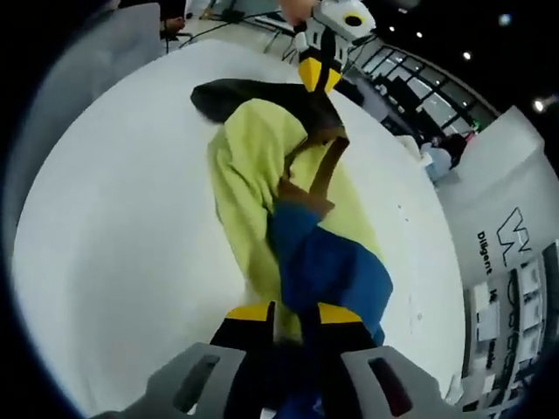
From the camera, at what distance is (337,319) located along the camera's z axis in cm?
8.4

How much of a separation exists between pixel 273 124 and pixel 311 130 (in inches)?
2.34

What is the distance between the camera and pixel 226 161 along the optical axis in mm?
155

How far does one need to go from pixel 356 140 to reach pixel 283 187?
306 millimetres

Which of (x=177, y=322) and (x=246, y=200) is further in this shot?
(x=246, y=200)

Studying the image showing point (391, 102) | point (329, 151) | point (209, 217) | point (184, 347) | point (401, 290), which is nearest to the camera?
point (184, 347)

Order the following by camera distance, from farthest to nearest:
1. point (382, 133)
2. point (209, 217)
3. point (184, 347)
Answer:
point (382, 133)
point (209, 217)
point (184, 347)

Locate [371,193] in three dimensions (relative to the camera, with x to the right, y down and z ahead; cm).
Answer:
(14.2, -4.3, 29.8)

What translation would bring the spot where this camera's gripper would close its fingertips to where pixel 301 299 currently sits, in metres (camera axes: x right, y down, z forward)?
(-0.004, -0.002, -0.014)

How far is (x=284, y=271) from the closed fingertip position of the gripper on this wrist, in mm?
23

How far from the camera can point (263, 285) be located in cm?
14.0

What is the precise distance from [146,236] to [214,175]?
85 mm

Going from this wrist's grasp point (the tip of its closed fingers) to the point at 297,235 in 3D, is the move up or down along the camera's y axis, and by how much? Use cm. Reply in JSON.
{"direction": "up", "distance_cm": 4.2}

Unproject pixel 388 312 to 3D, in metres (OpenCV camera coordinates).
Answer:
(0.132, 0.128, 0.201)

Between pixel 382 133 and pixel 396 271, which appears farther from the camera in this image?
pixel 382 133

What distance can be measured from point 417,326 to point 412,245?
162 mm

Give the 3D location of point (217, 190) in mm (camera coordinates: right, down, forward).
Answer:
(-65, -24, 156)

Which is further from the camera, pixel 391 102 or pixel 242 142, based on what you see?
pixel 391 102

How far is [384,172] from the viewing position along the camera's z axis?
385 mm

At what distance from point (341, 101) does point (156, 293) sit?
0.628 m

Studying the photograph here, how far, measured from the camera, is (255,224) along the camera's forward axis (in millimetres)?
149

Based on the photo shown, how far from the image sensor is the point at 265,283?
0.462ft

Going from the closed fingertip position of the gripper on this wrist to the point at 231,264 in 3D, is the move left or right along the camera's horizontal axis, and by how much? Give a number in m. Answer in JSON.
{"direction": "left", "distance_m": 0.057}

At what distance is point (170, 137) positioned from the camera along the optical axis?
5.99 inches

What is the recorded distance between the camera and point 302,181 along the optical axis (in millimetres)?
194

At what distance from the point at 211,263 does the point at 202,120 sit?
6.57 inches

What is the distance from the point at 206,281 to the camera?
0.121 metres
